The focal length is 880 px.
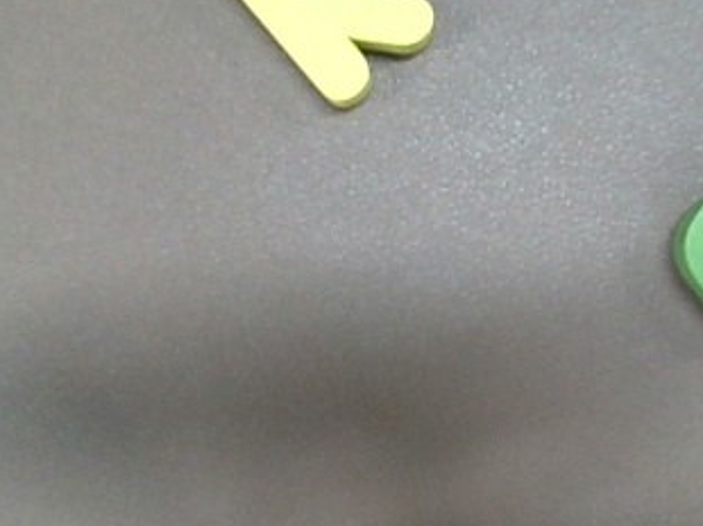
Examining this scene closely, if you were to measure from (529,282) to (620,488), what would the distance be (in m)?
0.039

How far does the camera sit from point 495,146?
0.485 ft

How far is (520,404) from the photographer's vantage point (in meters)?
0.147

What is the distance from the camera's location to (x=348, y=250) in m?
0.150

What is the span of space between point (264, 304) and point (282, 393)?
1.5 cm

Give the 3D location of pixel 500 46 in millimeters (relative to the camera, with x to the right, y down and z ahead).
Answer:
(25, -36, 148)

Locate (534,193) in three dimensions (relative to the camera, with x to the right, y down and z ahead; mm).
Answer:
(31, -11, 147)

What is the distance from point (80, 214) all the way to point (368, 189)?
0.049 m

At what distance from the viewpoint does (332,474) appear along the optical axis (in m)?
0.150

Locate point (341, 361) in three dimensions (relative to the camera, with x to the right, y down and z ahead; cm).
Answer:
(-0.2, 1.7, 15.0)

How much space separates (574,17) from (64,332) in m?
0.101

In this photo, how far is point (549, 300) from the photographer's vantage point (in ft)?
0.482

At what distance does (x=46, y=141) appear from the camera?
153mm

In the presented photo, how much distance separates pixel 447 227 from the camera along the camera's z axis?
0.486ft

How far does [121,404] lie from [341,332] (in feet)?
0.131

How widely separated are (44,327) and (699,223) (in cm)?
11.1

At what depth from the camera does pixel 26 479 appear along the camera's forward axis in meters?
0.154

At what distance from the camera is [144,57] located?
152 mm
